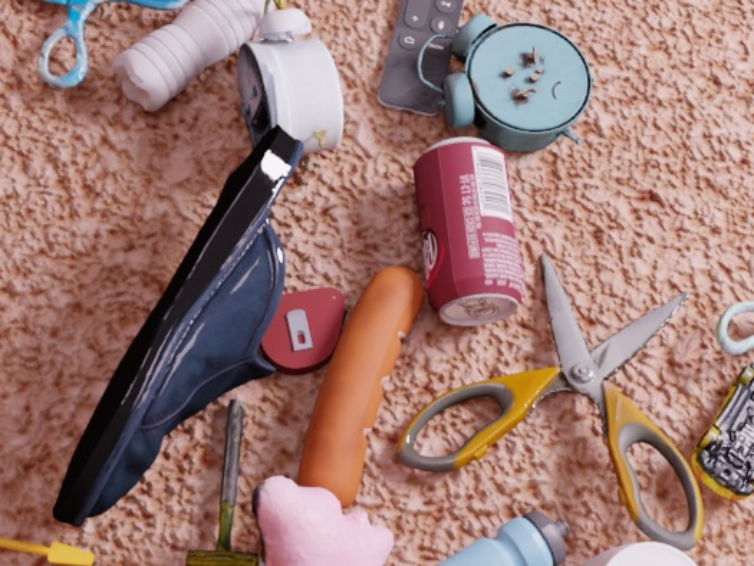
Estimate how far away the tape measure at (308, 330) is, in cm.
84.4
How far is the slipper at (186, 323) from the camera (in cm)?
79.0
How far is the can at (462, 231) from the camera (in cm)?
86.4
